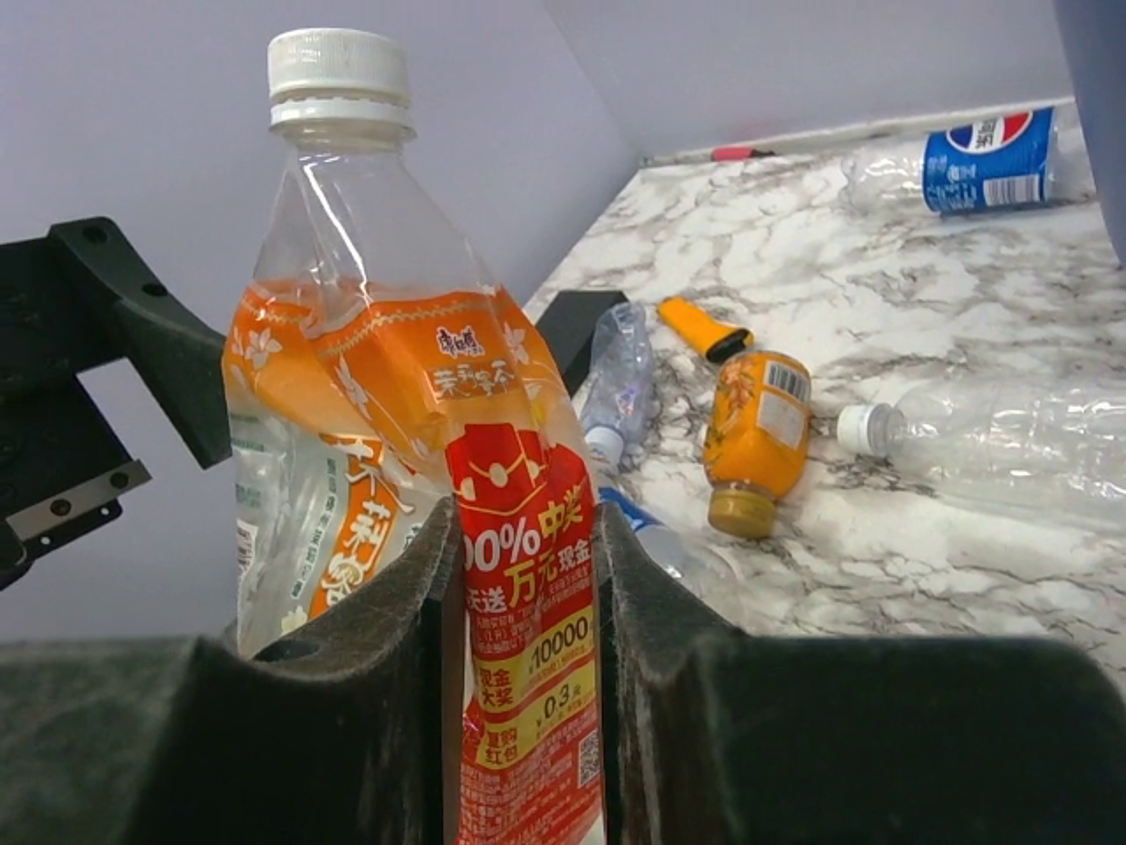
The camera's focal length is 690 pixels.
Q: Would you say the orange bottle at (757, 444) is wider than 0.03 m?
A: yes
Q: Can you estimate how long the orange bottle at (757, 444) is? Report lengths in metres. Leave out the unit.
A: 0.122
Q: Tell me the distance from the camera to the orange bottle at (757, 444). Report lengths in metres. Leave out the unit.
A: 0.427
